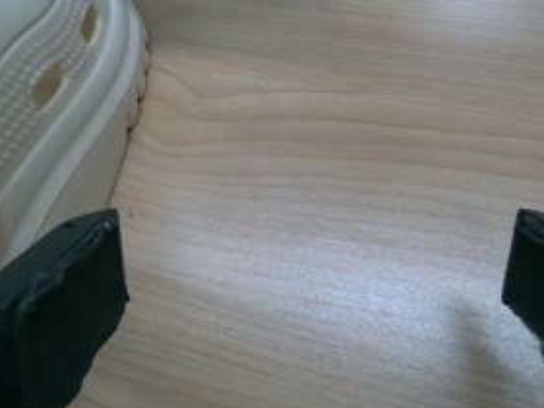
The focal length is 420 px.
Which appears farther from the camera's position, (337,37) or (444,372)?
(337,37)

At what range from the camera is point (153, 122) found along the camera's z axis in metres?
0.167

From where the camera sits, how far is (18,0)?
0.122 m

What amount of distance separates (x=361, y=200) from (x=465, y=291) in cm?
4.1

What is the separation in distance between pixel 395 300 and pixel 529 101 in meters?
0.087

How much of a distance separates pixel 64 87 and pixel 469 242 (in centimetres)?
13.5

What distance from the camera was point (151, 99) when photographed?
0.569ft

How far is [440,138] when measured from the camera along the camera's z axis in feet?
0.472

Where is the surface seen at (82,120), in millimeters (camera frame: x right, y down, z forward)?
(-62, -27, 138)

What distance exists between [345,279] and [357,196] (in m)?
0.029

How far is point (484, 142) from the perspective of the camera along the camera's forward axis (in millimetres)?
140

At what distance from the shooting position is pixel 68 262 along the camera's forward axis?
0.228 ft

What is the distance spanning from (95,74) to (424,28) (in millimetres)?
129

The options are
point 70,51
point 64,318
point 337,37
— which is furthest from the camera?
point 337,37

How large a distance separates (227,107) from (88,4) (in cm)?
6.1

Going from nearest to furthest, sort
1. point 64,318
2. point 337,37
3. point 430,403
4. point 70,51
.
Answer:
point 64,318, point 430,403, point 70,51, point 337,37

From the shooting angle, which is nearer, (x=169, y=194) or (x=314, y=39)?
(x=169, y=194)

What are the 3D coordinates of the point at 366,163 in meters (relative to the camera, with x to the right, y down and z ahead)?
(0.032, -0.014, 0.144)

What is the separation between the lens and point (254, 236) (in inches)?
5.40

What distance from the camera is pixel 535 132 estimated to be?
13.9 cm

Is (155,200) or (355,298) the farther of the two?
(155,200)

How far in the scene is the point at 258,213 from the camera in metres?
0.141

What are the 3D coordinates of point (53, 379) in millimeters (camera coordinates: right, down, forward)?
(-33, 27, 64)
